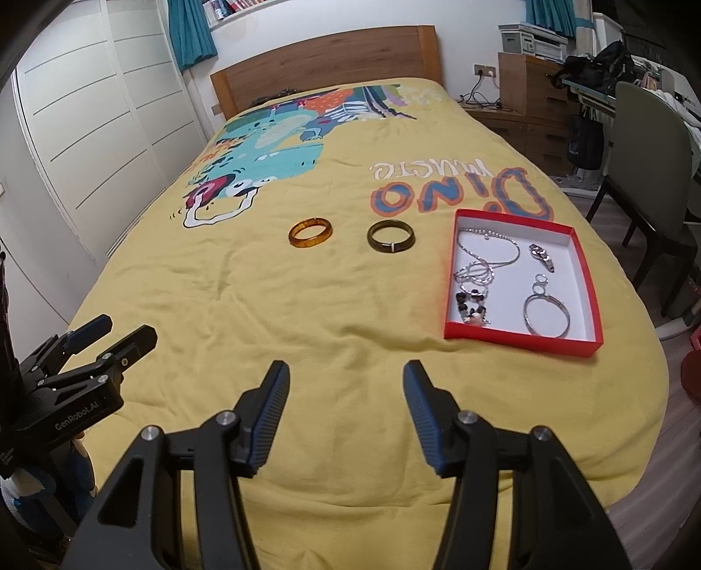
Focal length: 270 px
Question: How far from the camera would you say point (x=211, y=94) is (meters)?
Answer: 1.460 meters

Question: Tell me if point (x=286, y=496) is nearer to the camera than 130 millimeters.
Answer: no

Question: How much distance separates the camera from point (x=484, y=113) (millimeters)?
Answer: 1176 millimeters

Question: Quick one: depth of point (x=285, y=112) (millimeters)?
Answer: 1221 millimeters

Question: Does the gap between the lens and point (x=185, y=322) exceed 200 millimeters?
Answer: yes

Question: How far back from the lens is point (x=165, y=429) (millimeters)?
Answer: 272 millimeters

